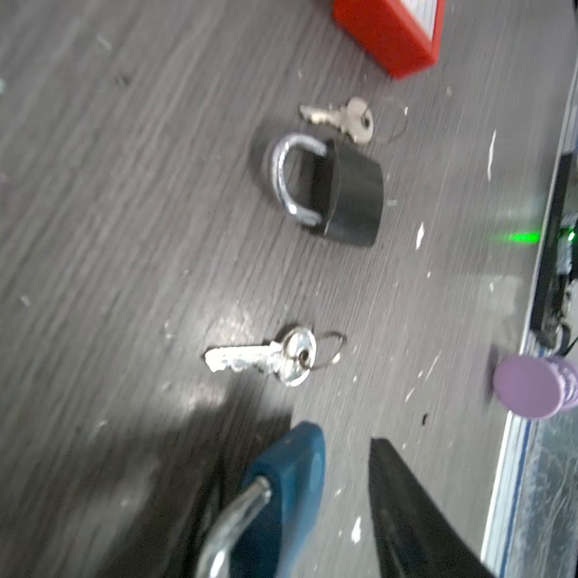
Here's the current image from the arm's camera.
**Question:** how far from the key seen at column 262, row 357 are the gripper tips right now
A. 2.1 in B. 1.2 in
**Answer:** B

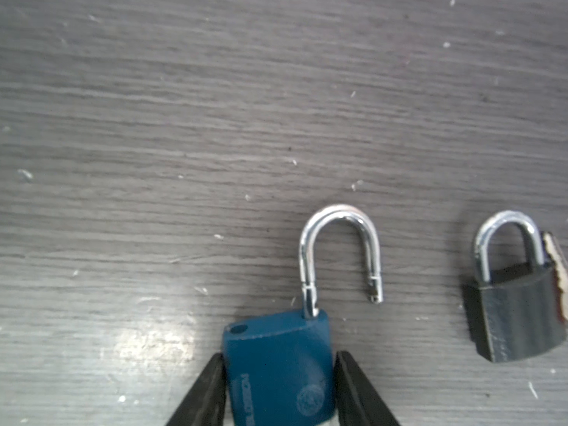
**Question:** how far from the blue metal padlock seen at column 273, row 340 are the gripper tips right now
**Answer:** 0.7 in.

